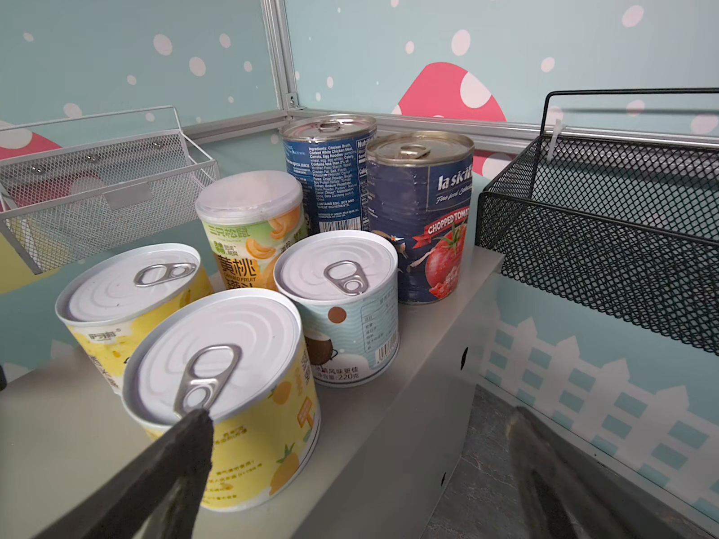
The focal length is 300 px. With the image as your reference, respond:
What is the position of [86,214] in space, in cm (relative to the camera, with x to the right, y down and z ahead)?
(-34.3, -6.5, 37.6)

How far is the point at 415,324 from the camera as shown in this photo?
8.84 inches

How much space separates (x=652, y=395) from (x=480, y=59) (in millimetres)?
486

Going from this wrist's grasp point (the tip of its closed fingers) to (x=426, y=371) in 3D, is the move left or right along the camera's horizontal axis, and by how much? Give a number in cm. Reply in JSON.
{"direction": "right", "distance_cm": 4.6}

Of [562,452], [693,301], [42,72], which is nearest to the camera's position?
[562,452]

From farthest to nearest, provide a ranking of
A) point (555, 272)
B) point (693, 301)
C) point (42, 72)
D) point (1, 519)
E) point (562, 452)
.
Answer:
point (42, 72), point (555, 272), point (693, 301), point (1, 519), point (562, 452)

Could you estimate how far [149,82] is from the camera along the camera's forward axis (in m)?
0.499

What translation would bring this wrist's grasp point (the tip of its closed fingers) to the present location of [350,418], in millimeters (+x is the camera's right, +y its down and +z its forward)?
(-4, 31, 75)

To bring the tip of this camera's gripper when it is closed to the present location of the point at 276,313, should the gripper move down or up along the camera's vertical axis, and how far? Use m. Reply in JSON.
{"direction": "up", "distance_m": 0.027}

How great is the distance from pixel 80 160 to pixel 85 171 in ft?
0.056

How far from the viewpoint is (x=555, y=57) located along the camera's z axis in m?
0.341

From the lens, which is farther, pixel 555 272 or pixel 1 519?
pixel 555 272

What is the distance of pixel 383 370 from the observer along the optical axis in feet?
0.633

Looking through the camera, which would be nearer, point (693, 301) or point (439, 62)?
point (693, 301)

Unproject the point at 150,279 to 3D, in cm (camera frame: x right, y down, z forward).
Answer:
(-12.8, 0.6, 18.4)

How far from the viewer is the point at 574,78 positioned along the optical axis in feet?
1.104

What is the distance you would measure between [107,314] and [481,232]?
0.956ft

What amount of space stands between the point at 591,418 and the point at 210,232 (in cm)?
60.7

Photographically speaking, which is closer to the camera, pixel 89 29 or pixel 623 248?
pixel 623 248

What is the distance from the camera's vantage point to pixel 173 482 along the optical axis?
77 millimetres

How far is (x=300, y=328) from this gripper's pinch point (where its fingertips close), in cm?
5.7

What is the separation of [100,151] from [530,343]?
2.472ft

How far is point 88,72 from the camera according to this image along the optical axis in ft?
1.458

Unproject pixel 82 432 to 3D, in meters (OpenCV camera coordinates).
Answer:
(-0.158, 0.087, 0.175)

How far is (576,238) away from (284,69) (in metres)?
0.636

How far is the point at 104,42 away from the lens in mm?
446

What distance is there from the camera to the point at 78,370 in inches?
8.24
